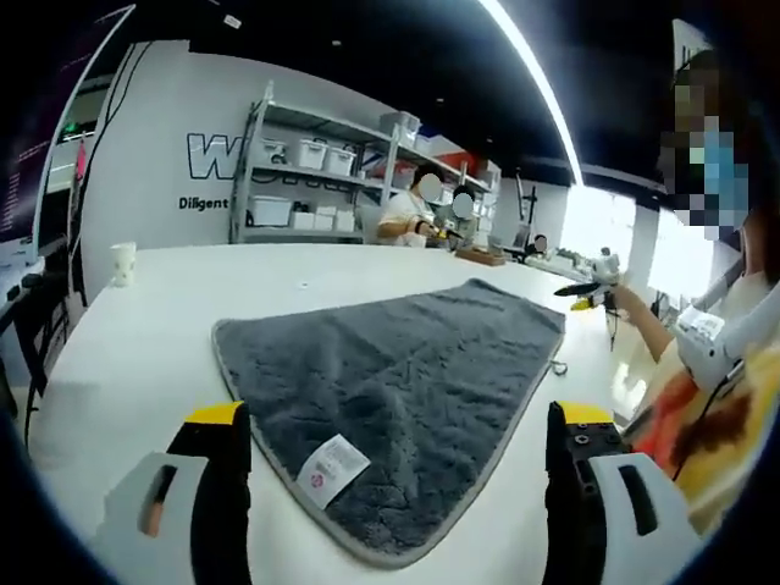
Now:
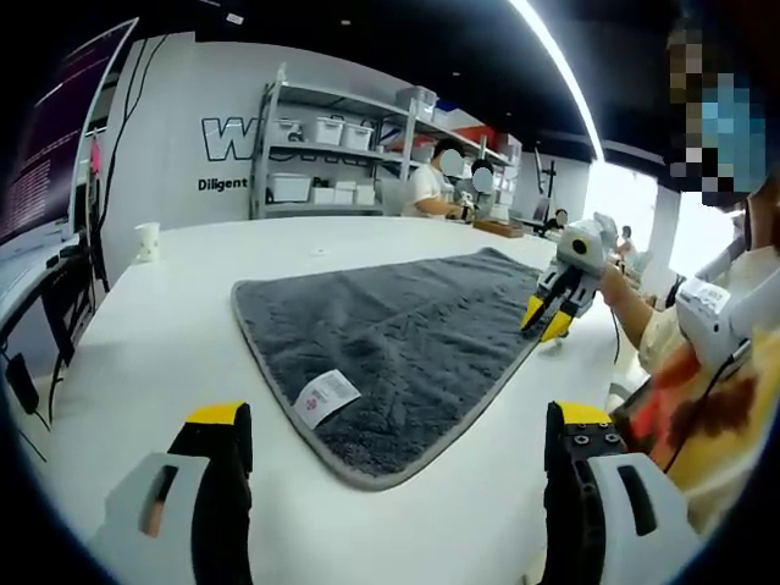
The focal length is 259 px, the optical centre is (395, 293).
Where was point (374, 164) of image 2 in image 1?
[354, 189]
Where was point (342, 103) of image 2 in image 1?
[326, 126]
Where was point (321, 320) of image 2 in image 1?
[315, 372]
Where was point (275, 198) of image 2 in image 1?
[255, 221]
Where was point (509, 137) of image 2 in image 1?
[489, 163]
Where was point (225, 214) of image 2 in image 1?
[204, 236]
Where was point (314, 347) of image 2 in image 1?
[311, 408]
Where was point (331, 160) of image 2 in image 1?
[312, 184]
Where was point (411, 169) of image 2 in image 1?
[392, 195]
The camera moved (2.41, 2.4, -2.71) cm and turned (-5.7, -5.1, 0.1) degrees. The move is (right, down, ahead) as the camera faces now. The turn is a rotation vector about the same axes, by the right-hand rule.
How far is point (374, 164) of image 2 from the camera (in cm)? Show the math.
In image 1: (354, 189)
Lens distortion: too large to triangulate
Depth by eye ≈ 298.9 cm
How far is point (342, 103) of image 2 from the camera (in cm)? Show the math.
In image 1: (326, 126)
Lens distortion: too large to triangulate
Depth by eye ≈ 208.3 cm
